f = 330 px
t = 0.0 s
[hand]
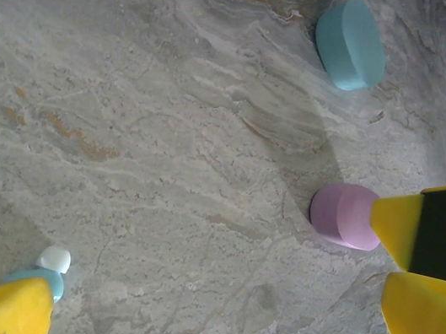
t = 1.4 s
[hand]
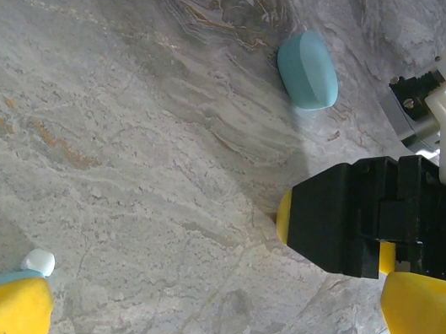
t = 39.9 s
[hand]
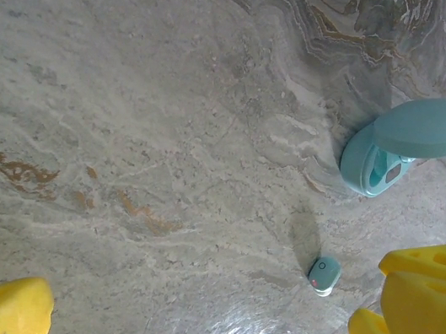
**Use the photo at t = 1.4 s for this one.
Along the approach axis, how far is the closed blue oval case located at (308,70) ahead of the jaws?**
The forward offset of the closed blue oval case located at (308,70) from the gripper's fingertips along the tool axis is 17.5cm.

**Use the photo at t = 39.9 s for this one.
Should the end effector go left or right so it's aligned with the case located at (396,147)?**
The lateral correction needed for the case located at (396,147) is to the right.

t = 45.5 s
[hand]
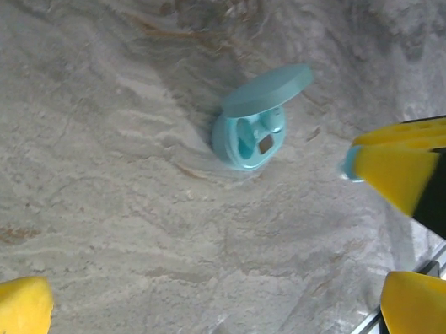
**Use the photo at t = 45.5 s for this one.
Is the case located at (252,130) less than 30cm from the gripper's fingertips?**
Yes

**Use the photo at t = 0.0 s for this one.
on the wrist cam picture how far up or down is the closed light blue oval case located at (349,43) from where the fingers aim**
The gripper-frame vertical offset from the gripper line to the closed light blue oval case located at (349,43) comes out to 5.3cm up.

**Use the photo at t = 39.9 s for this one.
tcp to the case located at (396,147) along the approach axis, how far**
The gripper's remaining advance to be level with the case located at (396,147) is 7.5cm.

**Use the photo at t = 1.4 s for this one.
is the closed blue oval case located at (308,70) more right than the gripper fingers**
Yes

